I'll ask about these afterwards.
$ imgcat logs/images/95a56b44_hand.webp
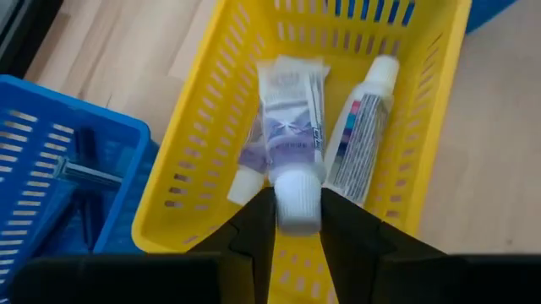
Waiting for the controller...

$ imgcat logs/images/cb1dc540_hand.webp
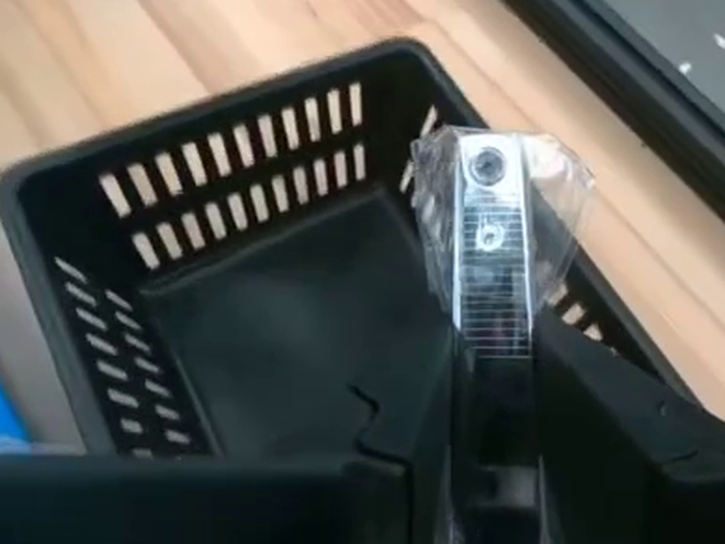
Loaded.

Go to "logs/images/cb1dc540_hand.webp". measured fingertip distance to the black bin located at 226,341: 101 mm
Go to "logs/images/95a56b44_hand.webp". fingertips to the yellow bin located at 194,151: 63 mm
